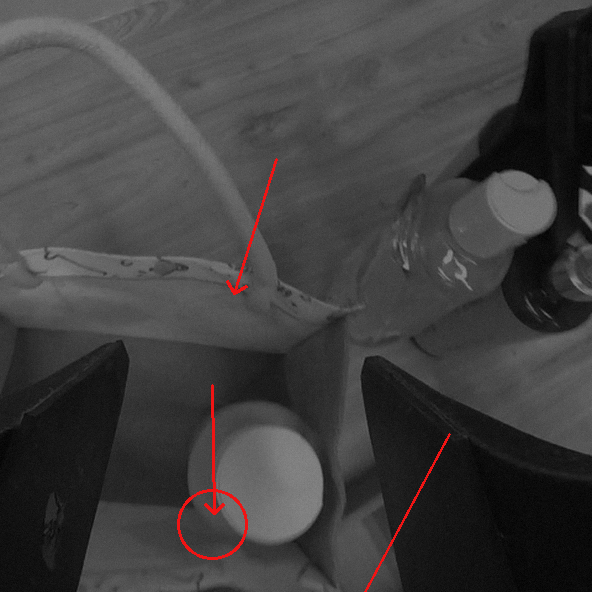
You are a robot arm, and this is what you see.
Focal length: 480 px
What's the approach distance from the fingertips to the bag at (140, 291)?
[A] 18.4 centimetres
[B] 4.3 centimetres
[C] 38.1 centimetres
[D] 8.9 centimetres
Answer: D
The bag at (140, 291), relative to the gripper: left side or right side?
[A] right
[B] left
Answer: B
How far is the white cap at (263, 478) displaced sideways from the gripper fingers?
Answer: 0.8 centimetres to the right.
